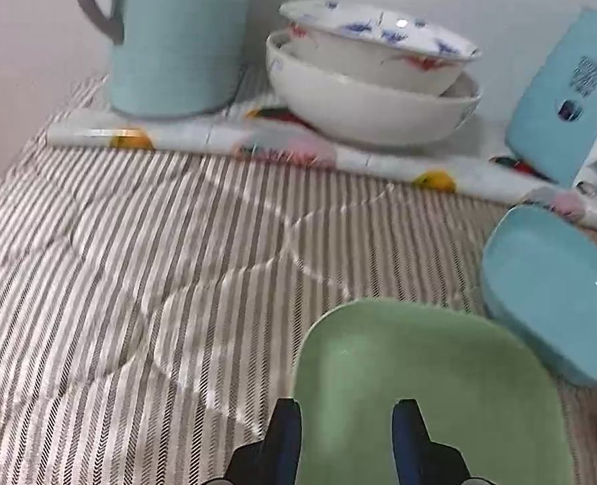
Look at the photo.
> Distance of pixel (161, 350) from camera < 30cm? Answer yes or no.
yes
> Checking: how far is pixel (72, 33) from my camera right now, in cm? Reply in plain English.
The depth of pixel (72, 33) is 40.6cm.
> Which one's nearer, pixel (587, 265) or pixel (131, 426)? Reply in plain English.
Checking pixel (587, 265) against pixel (131, 426), the one with less depth is pixel (131, 426).
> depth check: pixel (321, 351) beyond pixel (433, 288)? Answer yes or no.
no
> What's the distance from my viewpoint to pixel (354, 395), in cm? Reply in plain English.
The estimated depth of pixel (354, 395) from the camera is 19.5cm.
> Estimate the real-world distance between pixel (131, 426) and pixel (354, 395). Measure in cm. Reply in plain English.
The direct distance between pixel (131, 426) and pixel (354, 395) works out to 11.4cm.
